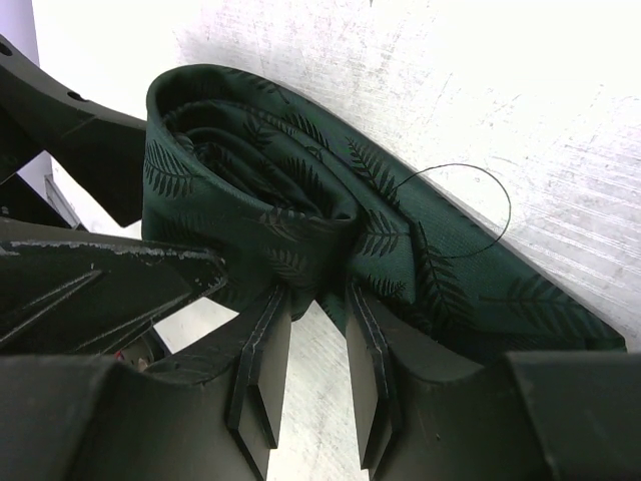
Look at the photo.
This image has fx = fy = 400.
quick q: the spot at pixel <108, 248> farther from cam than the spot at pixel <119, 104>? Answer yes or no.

No.

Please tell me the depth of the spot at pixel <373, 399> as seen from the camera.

About 3.5 inches.

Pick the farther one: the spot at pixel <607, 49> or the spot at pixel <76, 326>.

The spot at pixel <76, 326>.

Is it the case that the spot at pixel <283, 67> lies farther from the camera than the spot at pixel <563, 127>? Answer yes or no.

Yes.

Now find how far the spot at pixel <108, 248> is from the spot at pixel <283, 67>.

About 4.0 inches.

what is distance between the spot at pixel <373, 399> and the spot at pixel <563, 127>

About 3.1 inches.

